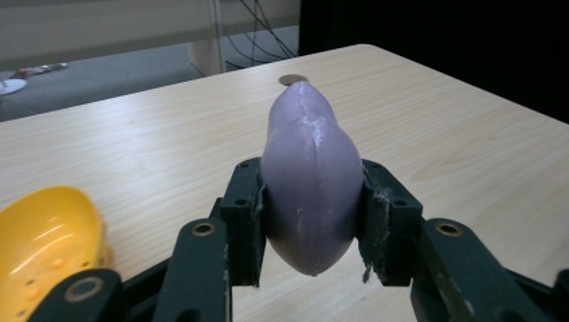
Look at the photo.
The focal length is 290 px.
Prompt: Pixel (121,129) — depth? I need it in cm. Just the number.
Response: 37.0

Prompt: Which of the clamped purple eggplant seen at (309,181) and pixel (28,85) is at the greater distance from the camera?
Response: pixel (28,85)

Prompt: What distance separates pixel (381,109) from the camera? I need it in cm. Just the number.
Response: 43.8

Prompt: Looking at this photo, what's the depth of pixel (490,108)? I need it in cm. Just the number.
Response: 46.0

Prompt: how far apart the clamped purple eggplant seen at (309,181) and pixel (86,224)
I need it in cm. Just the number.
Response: 20.8

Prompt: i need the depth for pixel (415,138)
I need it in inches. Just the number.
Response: 15.0

